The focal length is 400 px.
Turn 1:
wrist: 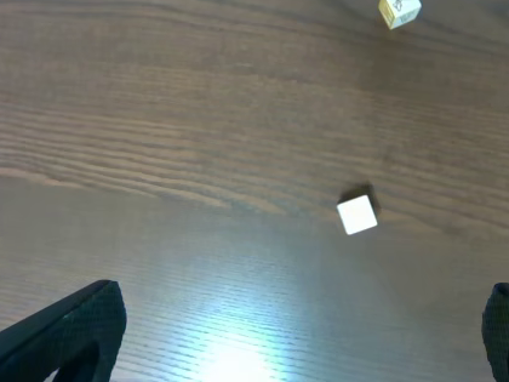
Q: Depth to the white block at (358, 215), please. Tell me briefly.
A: Approximately 376 millimeters.
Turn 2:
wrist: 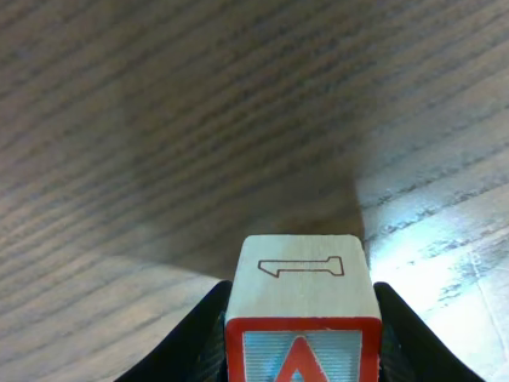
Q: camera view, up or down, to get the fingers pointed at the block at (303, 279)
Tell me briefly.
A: In the picture, up.
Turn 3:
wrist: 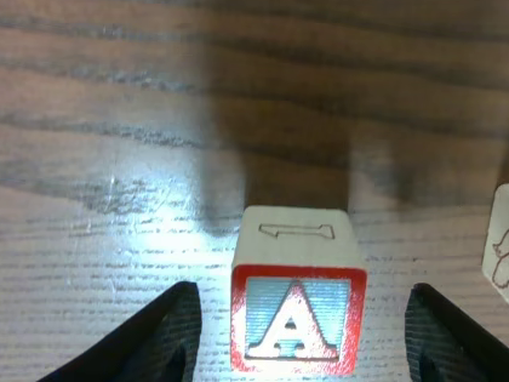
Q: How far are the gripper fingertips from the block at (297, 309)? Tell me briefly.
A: The gap is 10 millimeters.
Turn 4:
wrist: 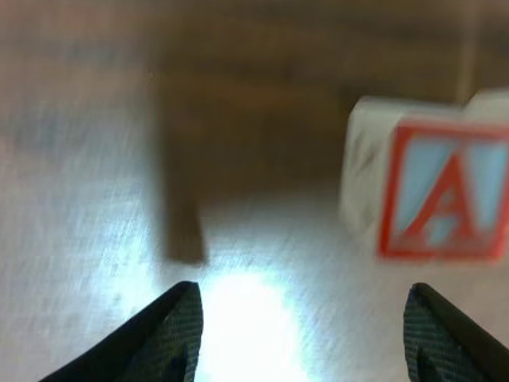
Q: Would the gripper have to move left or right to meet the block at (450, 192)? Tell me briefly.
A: Should be right.
